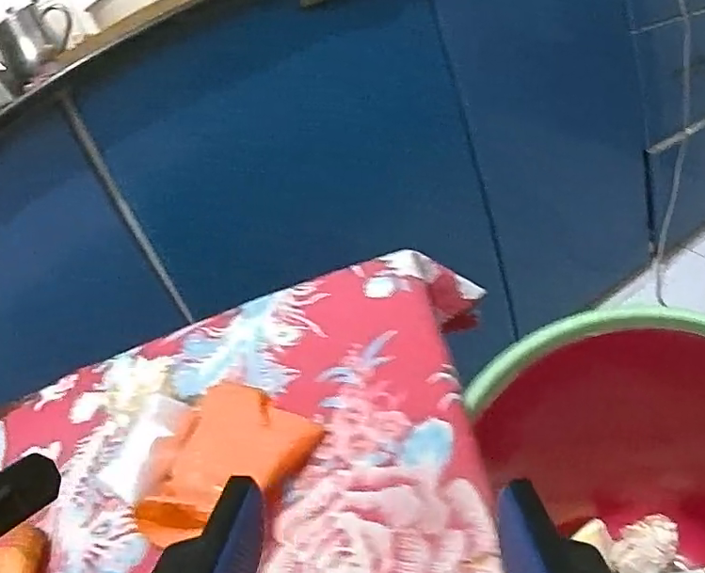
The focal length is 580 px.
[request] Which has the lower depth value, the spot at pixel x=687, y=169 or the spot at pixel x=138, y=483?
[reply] the spot at pixel x=138, y=483
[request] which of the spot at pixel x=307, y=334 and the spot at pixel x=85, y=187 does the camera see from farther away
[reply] the spot at pixel x=85, y=187
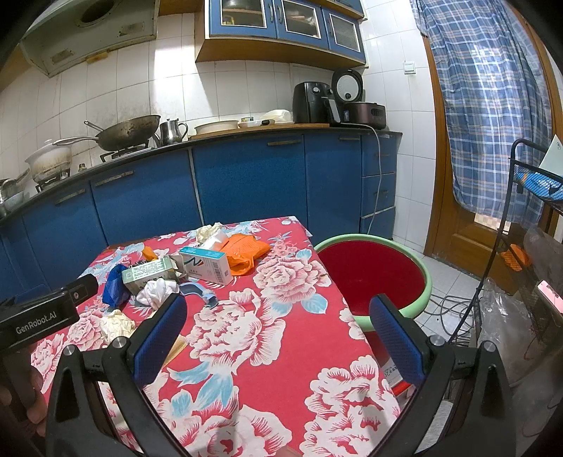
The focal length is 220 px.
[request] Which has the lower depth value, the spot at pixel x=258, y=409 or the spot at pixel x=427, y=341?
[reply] the spot at pixel x=427, y=341
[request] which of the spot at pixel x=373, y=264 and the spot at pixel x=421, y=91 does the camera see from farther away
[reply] the spot at pixel x=421, y=91
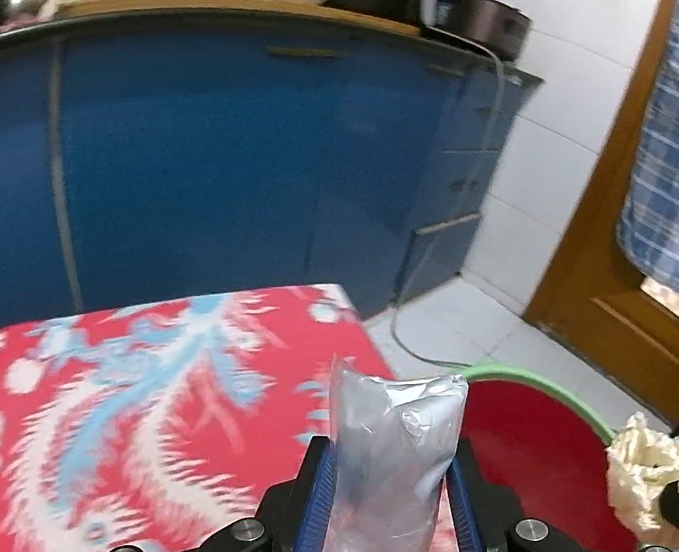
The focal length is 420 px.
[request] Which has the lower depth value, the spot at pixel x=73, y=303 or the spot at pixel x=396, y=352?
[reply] the spot at pixel x=73, y=303
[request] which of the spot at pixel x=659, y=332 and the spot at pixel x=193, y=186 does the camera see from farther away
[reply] the spot at pixel x=659, y=332
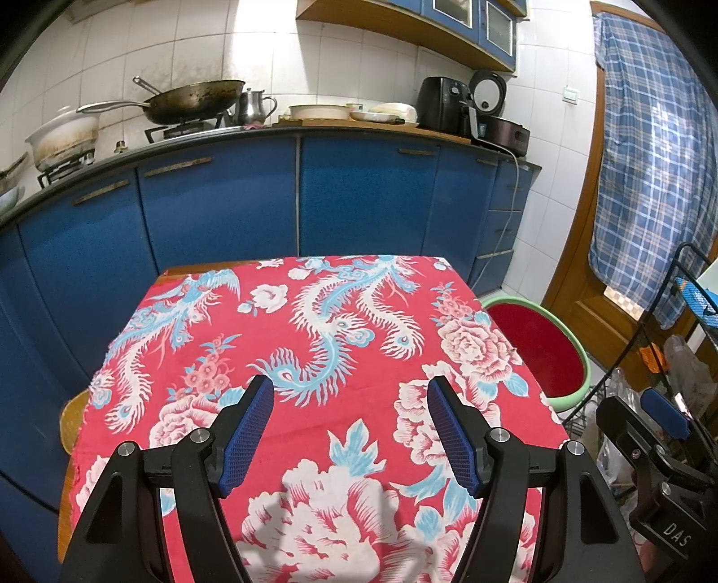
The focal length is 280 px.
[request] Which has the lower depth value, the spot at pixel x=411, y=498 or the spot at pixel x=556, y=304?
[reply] the spot at pixel x=411, y=498
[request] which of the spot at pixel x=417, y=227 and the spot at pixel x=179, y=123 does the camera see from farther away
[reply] the spot at pixel x=417, y=227
